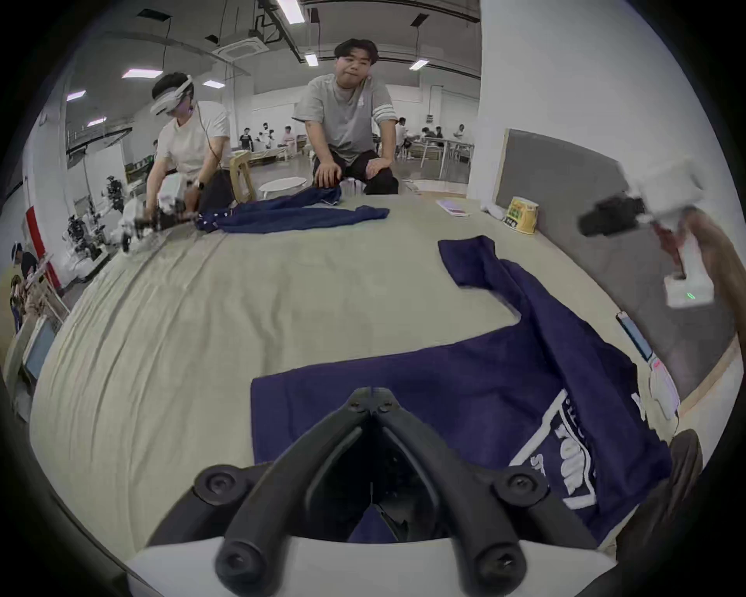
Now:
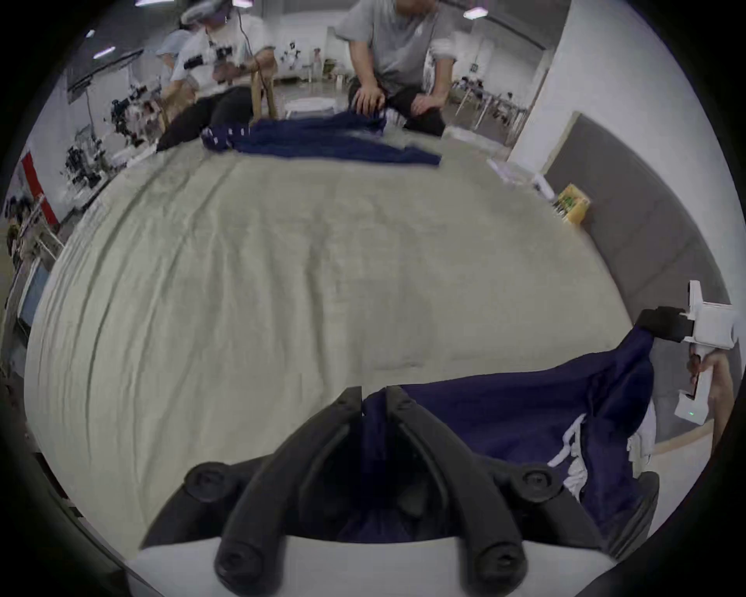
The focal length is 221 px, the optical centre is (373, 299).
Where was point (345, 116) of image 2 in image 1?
[309, 190]
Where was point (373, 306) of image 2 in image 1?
[327, 331]
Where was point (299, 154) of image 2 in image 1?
[271, 228]
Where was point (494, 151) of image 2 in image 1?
[459, 194]
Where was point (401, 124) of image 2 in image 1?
[361, 188]
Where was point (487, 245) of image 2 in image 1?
[431, 270]
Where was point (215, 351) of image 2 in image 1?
[206, 374]
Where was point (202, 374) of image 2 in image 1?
[194, 391]
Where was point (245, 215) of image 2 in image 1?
[230, 279]
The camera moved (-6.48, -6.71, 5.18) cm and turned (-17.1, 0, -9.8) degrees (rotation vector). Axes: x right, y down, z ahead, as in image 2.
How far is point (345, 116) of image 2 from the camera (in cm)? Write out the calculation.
In image 1: (309, 190)
Lens distortion: too large to triangulate
Estimated depth ~ 51.9 cm
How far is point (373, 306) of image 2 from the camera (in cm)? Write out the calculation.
In image 1: (327, 331)
Lens distortion: small
Corrected for the turn = (327, 331) rotated by (17.1, 0, 9.8) degrees = (328, 256)
Parallax in y = 256 - 306 = -50 px
Pixels from centre = 256 - 299 = -43 px
Depth = (focal length * move down - pixels from centre * move ahead) / parallax = (221 * (-6.71) - (-43) * 5.18) / (-50) = (-1482.91 - (-222.74)) / (-50) = -1260.17 / (-50) = 25.2 cm
